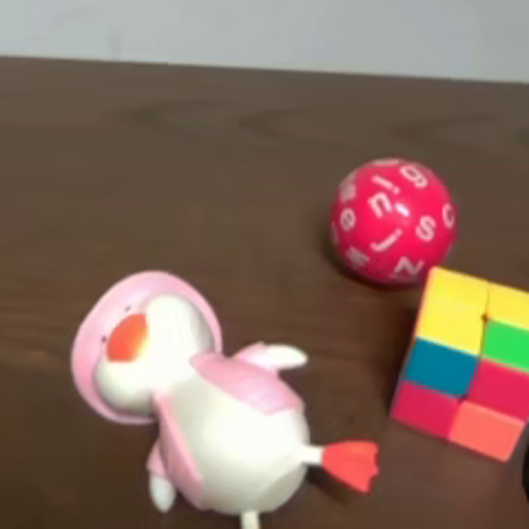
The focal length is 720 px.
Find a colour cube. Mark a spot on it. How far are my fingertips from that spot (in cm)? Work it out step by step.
Where the fingertips would meet: pixel (167, 433), depth ≈ 9.5 cm
Colour cube: pixel (470, 388), depth ≈ 27.7 cm
Forward = object depth - fingertip depth = 27.7 - 9.5 = 18.2 cm
Right of the fingertips ≈ 11.5 cm
Down from the fingertips ≈ 4.7 cm
Total distance = sqrt(forward^2 + right^2 + down^2) = sqrt(18.2^2 + 11.5^2 + 4.7^2) = 22.0 cm
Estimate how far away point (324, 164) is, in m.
0.483
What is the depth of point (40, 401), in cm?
30.5
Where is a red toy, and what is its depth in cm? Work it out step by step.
Pixel: (392, 213)
Opposite edges: (330, 222), (454, 222)
Apparent size = 454 - 330 = 124 px
Physical size ≈ 5.9 cm
Distance from the camera = focal length * physical size / apparent size = 720 * 5.9 / 124 = 34.3 cm
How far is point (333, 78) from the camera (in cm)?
60.5
